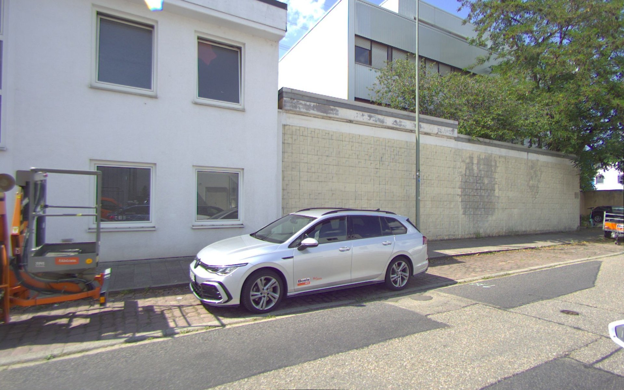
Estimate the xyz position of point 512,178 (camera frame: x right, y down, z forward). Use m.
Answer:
(9.07, -0.84, 14.65)

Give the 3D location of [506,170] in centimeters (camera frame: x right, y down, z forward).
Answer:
(871, -116, 1449)

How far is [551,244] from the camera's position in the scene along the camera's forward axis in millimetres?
12360

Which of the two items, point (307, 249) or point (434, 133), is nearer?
point (307, 249)

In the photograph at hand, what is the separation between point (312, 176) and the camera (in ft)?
31.2

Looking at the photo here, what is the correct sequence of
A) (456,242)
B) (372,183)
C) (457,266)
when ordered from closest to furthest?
1. (457,266)
2. (372,183)
3. (456,242)

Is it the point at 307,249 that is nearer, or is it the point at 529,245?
the point at 307,249

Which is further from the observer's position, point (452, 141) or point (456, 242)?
point (452, 141)

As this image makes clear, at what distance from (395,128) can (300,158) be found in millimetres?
3905

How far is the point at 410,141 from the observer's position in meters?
11.5

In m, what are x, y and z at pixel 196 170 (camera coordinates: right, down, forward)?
(-2.82, -0.62, 7.66)

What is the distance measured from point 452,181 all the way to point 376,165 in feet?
12.7

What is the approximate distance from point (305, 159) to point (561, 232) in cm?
1422

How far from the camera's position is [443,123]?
482 inches

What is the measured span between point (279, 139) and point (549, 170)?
48.9 ft

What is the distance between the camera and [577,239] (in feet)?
45.3

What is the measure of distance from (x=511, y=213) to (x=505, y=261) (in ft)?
23.2

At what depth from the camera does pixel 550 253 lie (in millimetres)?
10379

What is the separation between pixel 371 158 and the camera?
34.9ft

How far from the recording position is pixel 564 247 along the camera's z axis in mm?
11765

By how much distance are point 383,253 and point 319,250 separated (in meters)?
1.34

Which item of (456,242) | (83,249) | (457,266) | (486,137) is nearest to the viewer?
(83,249)

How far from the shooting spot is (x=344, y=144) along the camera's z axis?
396 inches
